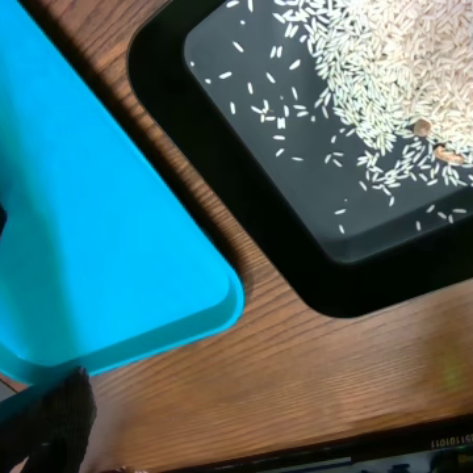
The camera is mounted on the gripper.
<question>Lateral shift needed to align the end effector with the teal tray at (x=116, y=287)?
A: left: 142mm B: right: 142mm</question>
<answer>A</answer>
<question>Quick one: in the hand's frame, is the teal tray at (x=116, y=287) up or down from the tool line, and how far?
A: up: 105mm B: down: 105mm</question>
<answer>B</answer>
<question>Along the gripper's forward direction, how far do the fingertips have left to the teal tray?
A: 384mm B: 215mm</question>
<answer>B</answer>
